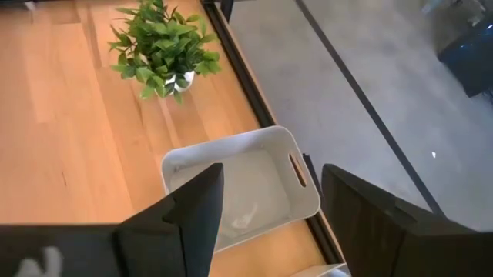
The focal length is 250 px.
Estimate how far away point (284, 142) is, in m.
0.39
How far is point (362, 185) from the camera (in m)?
0.08
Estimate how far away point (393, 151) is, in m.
1.62
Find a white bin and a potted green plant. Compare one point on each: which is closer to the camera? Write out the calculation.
White bin: pixel (269, 200), depth ≈ 40.4 cm
Potted green plant: pixel (163, 56), depth ≈ 34.3 cm
Compare the depths: 34.3 < 40.4
Closer: potted green plant
